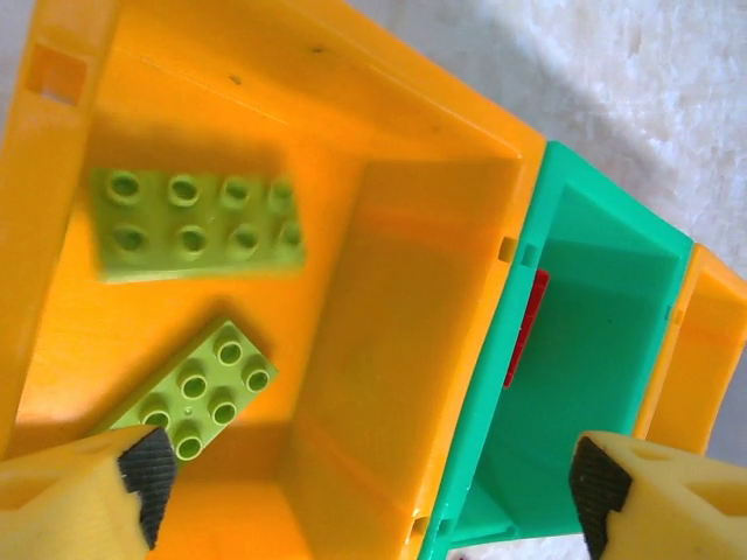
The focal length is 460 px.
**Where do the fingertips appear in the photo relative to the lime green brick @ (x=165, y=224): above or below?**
below

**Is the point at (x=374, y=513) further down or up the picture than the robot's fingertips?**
down

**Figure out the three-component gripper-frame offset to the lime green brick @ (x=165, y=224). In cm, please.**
left by 6.3 / up by 2.7 / forward by 6.4

